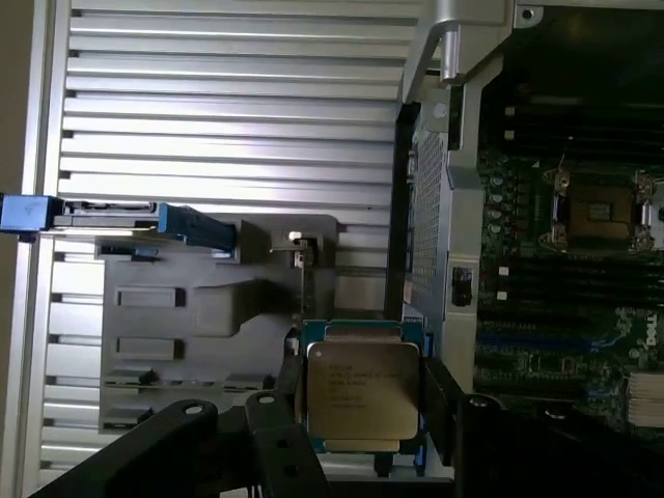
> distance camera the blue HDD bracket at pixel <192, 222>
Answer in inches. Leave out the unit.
9.8
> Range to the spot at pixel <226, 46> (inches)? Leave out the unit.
15.4
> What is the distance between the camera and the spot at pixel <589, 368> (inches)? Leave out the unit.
13.9
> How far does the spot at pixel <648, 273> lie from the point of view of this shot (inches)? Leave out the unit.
13.8
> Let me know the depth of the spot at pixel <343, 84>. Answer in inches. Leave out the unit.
15.1
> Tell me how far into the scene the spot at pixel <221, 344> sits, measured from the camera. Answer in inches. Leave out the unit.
14.6
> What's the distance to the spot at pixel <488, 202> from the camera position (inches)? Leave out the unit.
14.1
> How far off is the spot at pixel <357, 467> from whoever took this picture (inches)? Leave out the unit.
14.2
